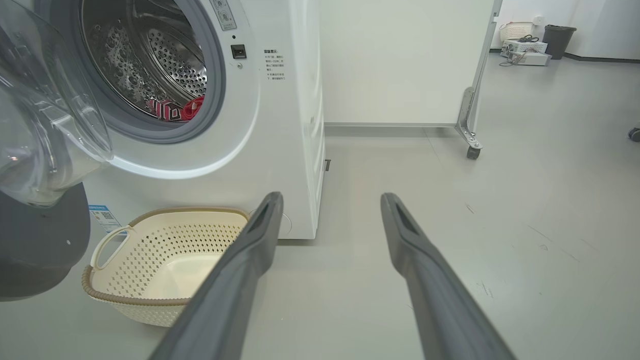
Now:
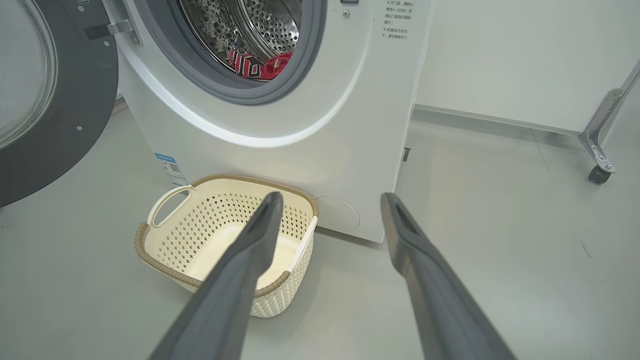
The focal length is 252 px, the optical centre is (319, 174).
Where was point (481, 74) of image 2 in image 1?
[372, 91]
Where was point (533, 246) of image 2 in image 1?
[431, 216]
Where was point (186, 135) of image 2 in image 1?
[116, 180]
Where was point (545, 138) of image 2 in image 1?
[433, 132]
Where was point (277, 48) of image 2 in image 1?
[194, 91]
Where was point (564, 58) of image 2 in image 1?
[427, 70]
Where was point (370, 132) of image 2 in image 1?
[278, 149]
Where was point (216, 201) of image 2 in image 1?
[156, 237]
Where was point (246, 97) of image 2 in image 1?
[170, 137]
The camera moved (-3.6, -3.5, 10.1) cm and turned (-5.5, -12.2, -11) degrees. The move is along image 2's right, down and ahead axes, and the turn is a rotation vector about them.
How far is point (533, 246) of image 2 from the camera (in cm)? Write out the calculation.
Same point in image 1: (431, 216)
Lens distortion: too large to triangulate
Depth by eye ~ 54.0 cm
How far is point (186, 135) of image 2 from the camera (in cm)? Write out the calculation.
Same point in image 1: (116, 180)
Lens distortion: small
With the camera's turn undone = (116, 180) rotated by (5.5, 12.2, 11) degrees = (195, 127)
Shift in x = 195 - 186 = 9 px, too small to triangulate
Depth by eye ~ 51.3 cm
